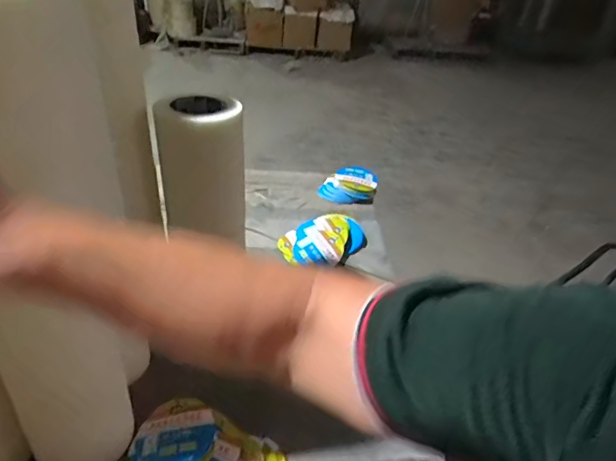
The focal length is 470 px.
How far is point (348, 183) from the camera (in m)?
1.30
